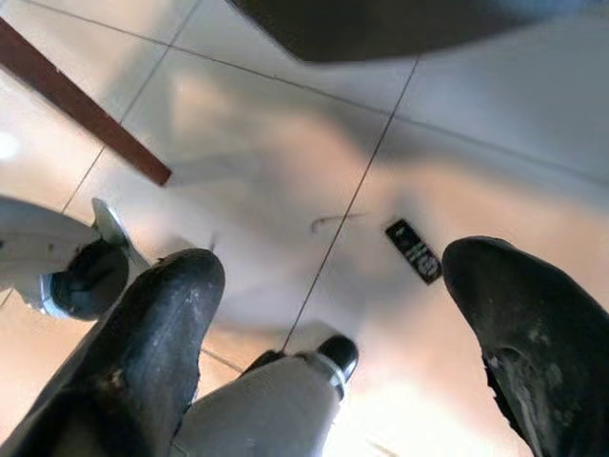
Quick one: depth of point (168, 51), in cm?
96.4

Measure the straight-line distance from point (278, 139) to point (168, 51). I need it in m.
0.391

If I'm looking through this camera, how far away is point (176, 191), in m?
0.836

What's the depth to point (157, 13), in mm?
1014

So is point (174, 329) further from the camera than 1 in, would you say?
Yes

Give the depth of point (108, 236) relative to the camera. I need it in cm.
41.4

